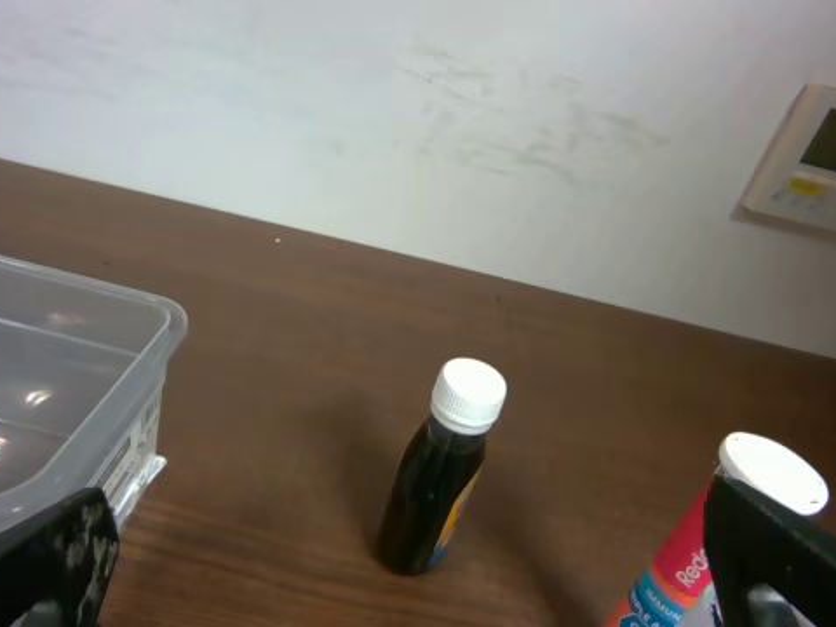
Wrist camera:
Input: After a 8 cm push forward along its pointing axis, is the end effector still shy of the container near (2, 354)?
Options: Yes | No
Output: Yes
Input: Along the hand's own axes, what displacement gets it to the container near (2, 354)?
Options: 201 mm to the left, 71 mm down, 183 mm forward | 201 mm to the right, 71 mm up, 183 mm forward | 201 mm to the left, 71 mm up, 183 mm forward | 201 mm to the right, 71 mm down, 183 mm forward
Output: 201 mm to the left, 71 mm down, 183 mm forward
